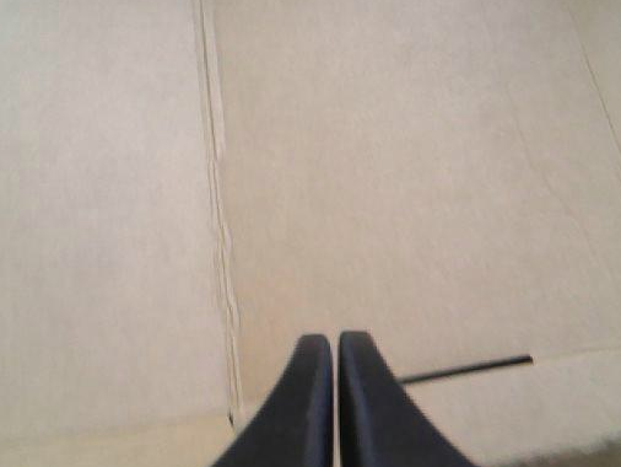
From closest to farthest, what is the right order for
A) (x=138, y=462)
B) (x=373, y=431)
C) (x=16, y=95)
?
(x=373, y=431), (x=138, y=462), (x=16, y=95)

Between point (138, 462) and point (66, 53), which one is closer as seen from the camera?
point (138, 462)

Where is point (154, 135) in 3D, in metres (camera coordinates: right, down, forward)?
(-0.078, -0.049, 0.307)

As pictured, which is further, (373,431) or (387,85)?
(387,85)

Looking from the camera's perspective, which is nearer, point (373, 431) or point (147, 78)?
point (373, 431)

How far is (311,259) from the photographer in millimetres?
271

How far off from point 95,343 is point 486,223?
7.02 inches

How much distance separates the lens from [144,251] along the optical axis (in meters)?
0.28

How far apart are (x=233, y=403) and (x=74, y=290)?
8.8 centimetres

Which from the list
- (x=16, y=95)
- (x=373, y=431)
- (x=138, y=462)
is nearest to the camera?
(x=373, y=431)

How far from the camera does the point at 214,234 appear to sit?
27.9 centimetres

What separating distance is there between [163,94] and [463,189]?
16.2 cm

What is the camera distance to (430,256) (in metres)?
0.27

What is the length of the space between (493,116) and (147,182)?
0.575 feet

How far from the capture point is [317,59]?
0.33 metres

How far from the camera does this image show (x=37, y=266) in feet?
0.90

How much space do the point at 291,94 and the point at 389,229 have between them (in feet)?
0.31

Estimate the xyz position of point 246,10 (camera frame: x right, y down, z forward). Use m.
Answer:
(-0.037, -0.128, 0.347)

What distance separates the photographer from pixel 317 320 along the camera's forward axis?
0.845ft

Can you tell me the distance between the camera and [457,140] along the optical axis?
0.30 meters

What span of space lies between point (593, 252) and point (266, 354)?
150 millimetres

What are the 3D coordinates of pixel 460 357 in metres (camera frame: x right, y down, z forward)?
(0.061, 0.050, 0.248)

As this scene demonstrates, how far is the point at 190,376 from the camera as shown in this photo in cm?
24.9
